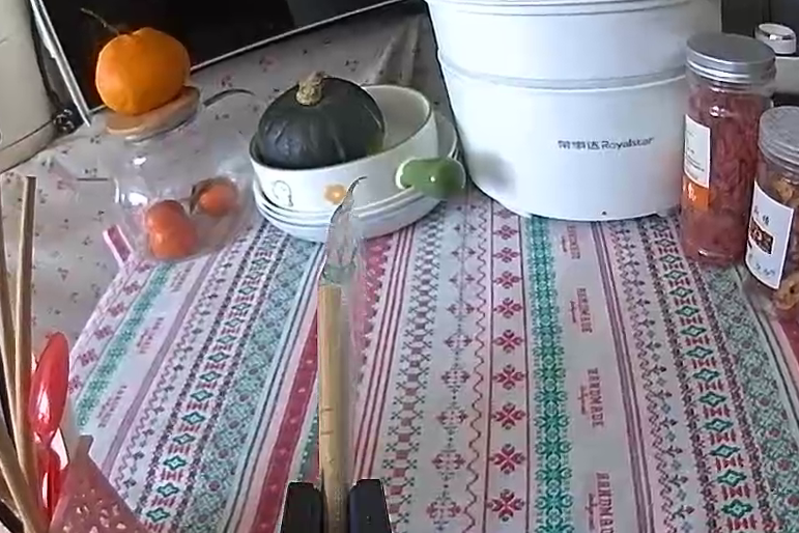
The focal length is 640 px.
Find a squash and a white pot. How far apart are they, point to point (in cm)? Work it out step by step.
Squash: at (324, 120), depth ≈ 45.0 cm
White pot: at (561, 50), depth ≈ 33.8 cm
Gap in the image plane ≈ 14.3 cm
Depth gap = 45.0 − 33.8 = 11.2 cm
Total distance = √(gap in the image plane² + depth gap²) = √(14.3² + 11.2²) = 18.2 cm
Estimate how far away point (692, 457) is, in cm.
28.0
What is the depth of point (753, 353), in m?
0.313
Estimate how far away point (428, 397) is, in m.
0.358
